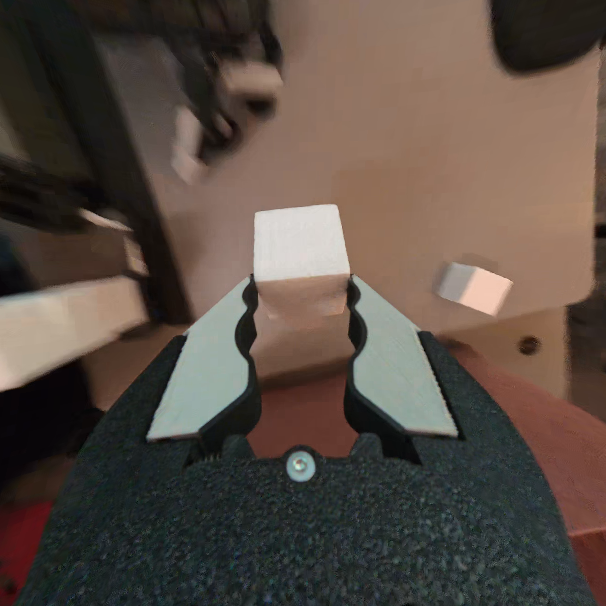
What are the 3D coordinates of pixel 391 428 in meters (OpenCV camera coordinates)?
(0.022, 0.031, 0.063)

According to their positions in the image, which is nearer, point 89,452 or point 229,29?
point 89,452

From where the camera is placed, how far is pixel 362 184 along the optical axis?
327mm

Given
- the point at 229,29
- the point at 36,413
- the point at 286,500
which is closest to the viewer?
the point at 286,500

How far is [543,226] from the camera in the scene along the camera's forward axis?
34.8 centimetres

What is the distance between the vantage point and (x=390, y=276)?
1.173 feet

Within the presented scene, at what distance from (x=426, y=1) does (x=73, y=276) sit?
1.774ft

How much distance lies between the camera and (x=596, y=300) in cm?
121.9

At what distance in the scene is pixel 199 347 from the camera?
8.6cm

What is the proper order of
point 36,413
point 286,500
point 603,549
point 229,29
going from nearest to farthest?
point 286,500 → point 229,29 → point 603,549 → point 36,413

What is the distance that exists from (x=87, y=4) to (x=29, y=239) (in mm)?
304

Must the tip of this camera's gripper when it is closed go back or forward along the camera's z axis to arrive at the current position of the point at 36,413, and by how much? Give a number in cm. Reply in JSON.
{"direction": "forward", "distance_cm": 20.5}

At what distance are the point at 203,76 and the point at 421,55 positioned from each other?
0.257m

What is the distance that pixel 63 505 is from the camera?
0.161 ft

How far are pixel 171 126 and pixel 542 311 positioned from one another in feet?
1.978

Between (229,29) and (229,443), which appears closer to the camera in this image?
(229,443)

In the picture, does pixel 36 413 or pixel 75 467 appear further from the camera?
pixel 36 413

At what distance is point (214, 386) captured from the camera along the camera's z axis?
0.072m

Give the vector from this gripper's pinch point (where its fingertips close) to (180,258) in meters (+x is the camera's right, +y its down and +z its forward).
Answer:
(-0.164, -0.045, 0.189)

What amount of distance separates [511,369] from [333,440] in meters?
0.368

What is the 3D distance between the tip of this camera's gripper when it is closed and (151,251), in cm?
27.8

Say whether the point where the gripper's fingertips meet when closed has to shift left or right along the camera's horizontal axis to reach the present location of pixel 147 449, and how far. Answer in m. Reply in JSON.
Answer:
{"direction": "left", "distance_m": 0.035}

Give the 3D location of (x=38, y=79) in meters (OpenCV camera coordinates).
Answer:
(-0.298, -0.252, 0.287)

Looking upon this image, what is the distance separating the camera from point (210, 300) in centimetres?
35.6

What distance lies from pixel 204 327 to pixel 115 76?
14.70 inches

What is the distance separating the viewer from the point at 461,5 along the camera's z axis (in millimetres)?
285

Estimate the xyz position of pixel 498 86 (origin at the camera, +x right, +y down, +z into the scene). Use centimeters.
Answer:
(23.5, -26.0, 30.6)
